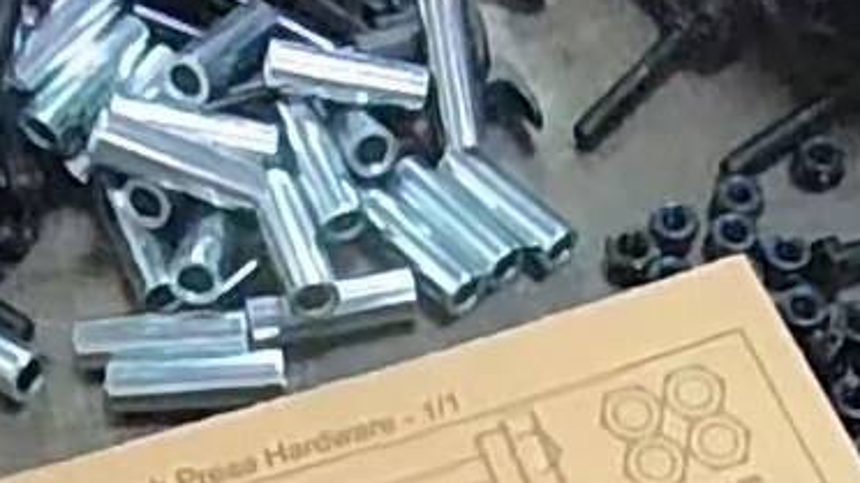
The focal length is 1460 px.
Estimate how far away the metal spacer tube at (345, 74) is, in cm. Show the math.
Opposite edges: (262, 64), (430, 89)
Real span ≈ 5.4 cm
Span in the image = sqrt((430 - 262)^2 + (89 - 64)^2) = 170 px
Depth = focal length * real span / span in the image = 1460 * 5.4 / 170 = 46.4 cm
